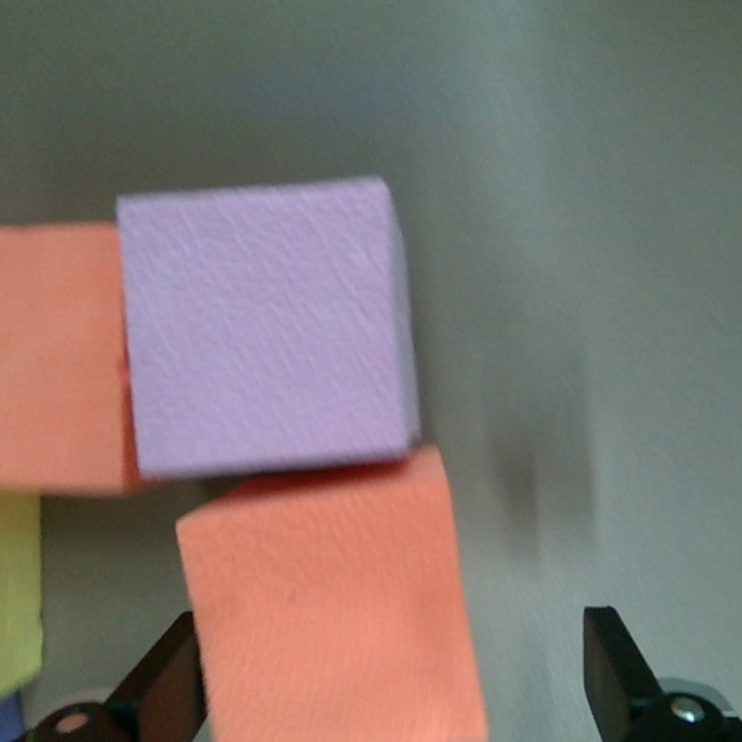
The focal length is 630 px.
planar gripper move to the purple block located at 268,299: left 2.7 centimetres, up 8.2 centimetres
lateral gap from the jaws to the orange block located at 339,665: left 1.0 centimetres
